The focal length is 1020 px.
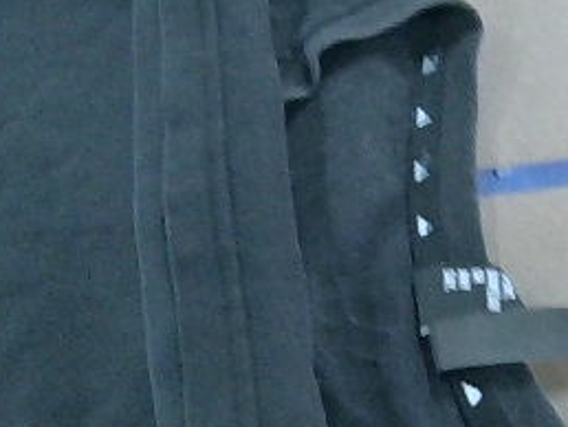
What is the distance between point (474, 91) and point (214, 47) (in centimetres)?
9.1

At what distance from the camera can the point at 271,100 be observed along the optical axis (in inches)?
13.49

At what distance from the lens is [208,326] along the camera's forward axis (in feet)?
0.997

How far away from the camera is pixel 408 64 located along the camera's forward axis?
345 millimetres

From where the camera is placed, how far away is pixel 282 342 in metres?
0.297

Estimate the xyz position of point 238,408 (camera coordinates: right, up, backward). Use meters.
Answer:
(-0.013, -0.055, -0.287)

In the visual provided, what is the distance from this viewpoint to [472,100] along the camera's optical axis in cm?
33.1

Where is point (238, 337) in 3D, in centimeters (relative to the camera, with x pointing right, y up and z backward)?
(-1.3, -3.6, -29.9)

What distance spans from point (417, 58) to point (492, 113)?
0.105 ft

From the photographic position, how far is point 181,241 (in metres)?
0.322

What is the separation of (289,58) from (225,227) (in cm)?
6.9

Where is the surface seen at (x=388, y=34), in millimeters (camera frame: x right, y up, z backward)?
(36, 61, -350)

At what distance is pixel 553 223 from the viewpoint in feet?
1.023

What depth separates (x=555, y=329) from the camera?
290 millimetres

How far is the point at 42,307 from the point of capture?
326 mm
